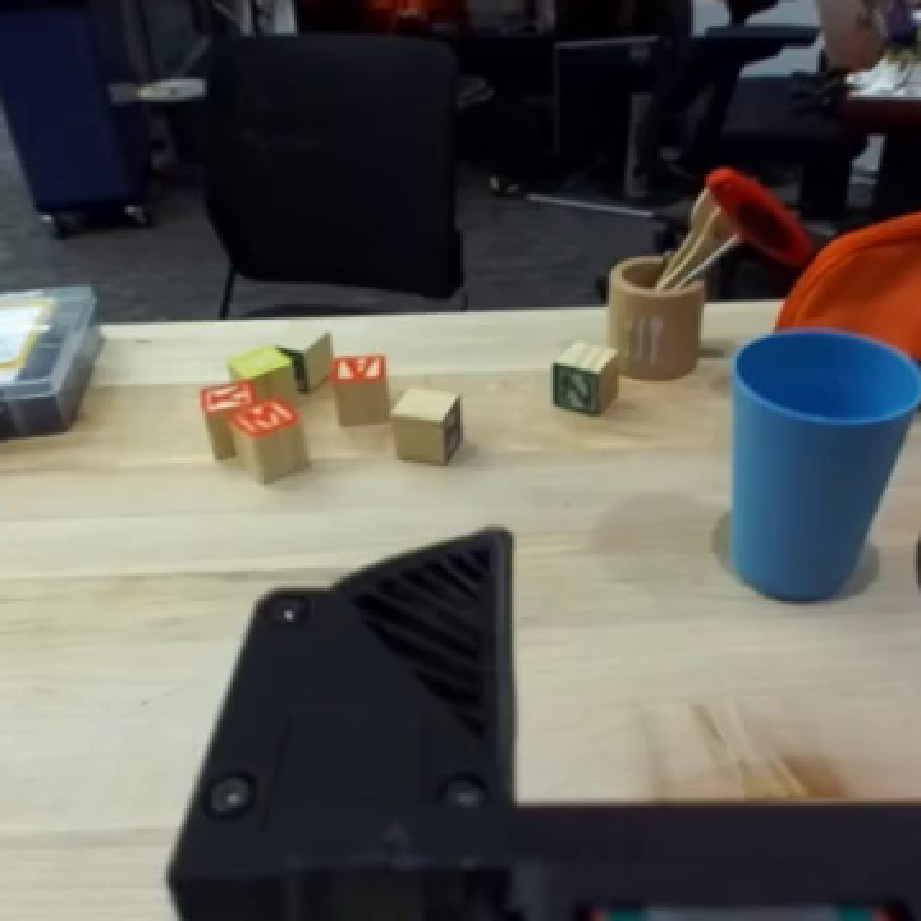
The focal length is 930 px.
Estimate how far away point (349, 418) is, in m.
0.547
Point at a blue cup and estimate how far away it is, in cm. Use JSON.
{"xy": [830, 385], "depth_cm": 41.8}
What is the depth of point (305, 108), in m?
1.512
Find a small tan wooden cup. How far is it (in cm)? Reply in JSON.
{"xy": [653, 333], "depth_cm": 56.5}
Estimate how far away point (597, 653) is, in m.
0.397
